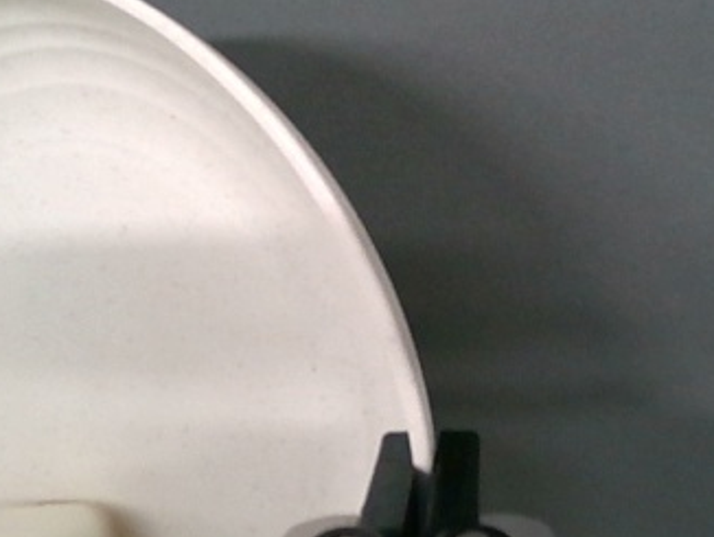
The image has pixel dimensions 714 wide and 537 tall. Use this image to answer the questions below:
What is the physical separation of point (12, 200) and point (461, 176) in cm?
10.6

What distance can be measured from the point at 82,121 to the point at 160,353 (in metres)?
0.053

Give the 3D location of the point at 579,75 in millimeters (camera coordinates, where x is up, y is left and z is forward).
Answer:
(49, -56, 206)

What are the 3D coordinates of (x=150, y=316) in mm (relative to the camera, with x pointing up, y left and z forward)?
(-10, 44, 192)

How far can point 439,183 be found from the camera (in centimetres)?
22.4

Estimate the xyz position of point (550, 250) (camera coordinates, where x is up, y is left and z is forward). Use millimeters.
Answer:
(5, -51, 221)

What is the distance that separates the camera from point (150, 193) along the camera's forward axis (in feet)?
0.594

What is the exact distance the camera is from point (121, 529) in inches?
8.45

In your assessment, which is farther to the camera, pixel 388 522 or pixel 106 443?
pixel 106 443

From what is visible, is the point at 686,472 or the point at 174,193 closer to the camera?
the point at 174,193

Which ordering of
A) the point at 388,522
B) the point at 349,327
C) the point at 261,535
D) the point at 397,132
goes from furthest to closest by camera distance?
1. the point at 397,132
2. the point at 261,535
3. the point at 349,327
4. the point at 388,522

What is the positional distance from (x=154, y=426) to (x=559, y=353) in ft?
0.341

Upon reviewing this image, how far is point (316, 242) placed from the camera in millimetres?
168

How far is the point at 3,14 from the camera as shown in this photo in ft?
0.545

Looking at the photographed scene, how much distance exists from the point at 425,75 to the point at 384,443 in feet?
0.332

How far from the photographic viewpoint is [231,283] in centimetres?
18.1

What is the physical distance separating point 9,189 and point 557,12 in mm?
133

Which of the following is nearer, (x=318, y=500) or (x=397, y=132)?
(x=318, y=500)

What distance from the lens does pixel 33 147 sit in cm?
18.5

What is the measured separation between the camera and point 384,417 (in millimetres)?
172

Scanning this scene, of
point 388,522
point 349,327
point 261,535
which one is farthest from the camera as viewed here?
point 261,535

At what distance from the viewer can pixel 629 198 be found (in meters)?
0.211

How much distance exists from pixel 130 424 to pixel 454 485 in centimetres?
9.0
